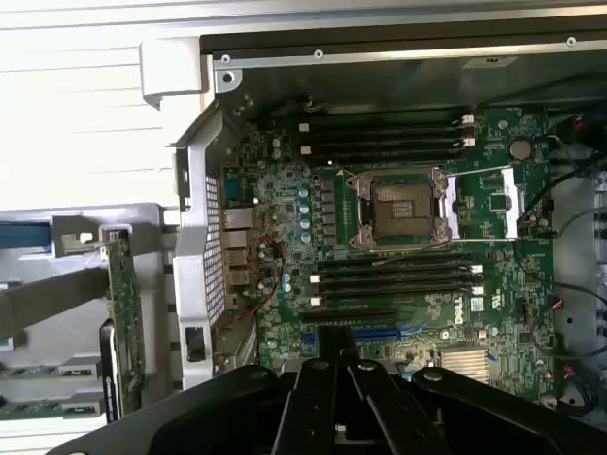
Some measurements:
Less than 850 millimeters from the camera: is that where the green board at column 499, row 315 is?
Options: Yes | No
Yes
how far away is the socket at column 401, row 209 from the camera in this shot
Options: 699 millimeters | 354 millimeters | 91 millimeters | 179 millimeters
354 millimeters
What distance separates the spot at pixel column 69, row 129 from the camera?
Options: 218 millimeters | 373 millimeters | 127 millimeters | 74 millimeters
373 millimeters
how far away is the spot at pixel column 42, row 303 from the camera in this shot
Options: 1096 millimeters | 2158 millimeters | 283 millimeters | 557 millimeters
283 millimeters
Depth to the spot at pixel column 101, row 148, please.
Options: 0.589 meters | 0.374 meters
0.374 meters
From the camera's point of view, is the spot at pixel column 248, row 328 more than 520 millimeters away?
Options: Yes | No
No
